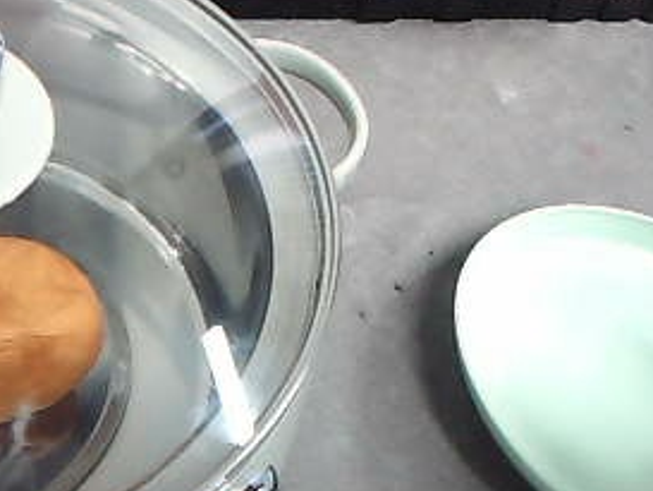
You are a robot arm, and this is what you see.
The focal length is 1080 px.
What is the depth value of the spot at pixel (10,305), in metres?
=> 0.348 metres
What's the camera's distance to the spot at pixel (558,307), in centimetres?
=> 52.7 centimetres
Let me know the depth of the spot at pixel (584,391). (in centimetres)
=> 49.9 centimetres
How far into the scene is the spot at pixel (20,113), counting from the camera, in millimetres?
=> 295 millimetres
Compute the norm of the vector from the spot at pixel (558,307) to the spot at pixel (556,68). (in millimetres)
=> 181 millimetres
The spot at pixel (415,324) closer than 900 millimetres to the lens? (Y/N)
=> Y
